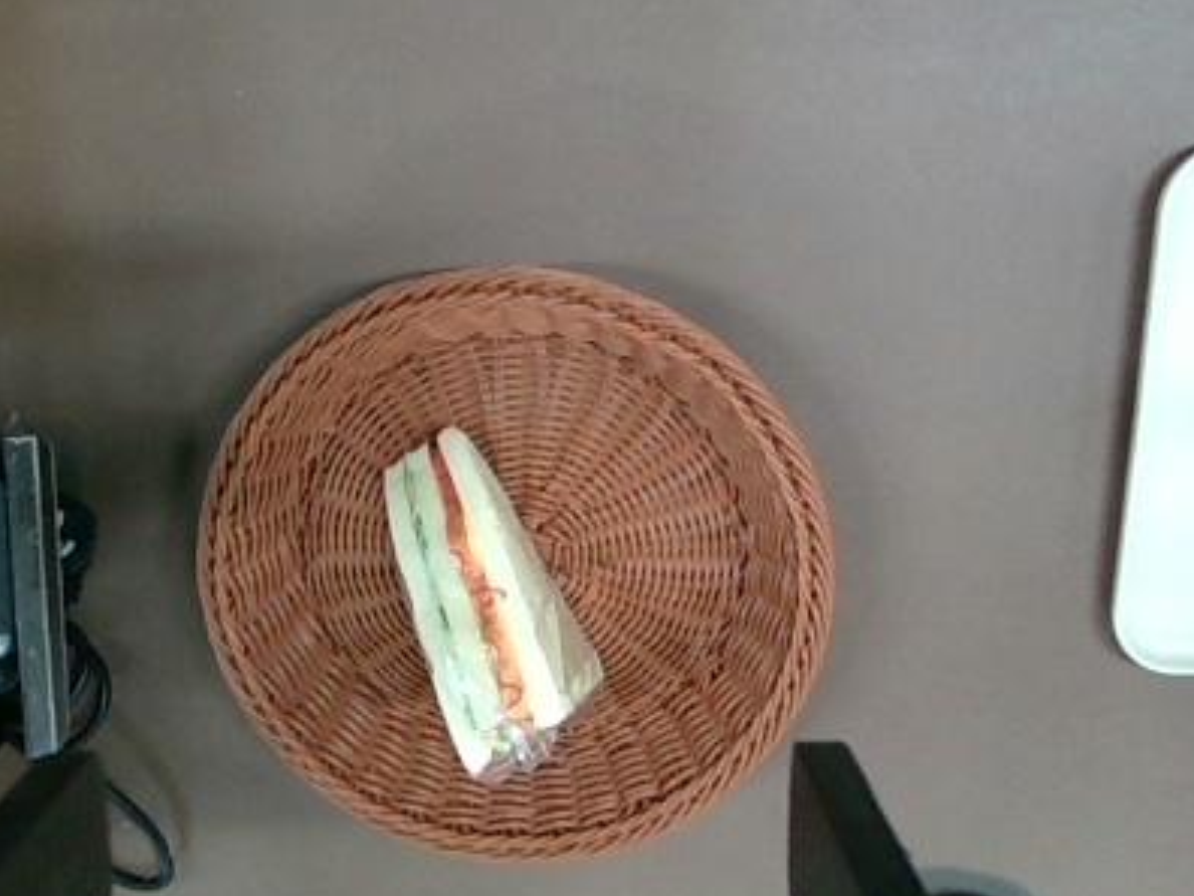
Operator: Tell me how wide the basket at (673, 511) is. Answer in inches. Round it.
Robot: roughly 11 inches
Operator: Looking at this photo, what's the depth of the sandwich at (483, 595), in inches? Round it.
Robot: roughly 20 inches
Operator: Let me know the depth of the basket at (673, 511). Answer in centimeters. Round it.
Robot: roughly 57 centimeters
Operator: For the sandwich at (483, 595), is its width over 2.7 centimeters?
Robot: yep
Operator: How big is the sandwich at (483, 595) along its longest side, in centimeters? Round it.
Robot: roughly 15 centimeters
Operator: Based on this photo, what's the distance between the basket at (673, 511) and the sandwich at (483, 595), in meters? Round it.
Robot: roughly 0.11 meters
